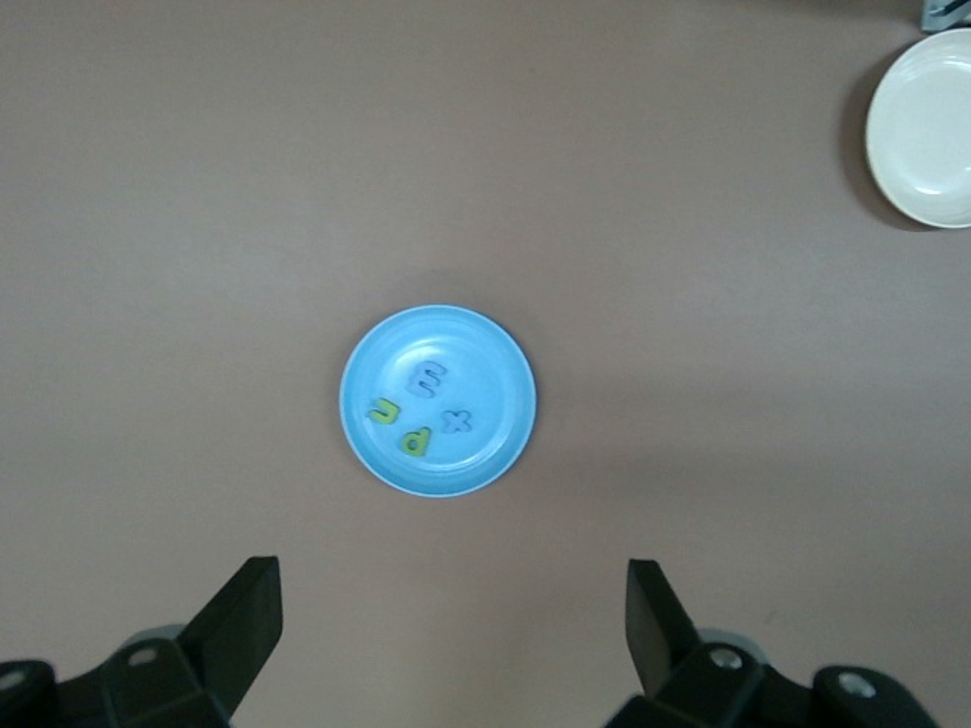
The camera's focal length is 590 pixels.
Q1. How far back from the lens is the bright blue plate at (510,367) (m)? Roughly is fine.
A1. ~0.61m

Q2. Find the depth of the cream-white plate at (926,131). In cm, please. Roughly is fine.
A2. ~62cm

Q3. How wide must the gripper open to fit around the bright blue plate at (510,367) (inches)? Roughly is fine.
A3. ~8in

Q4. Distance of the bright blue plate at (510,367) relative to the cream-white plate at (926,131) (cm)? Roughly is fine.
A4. ~51cm

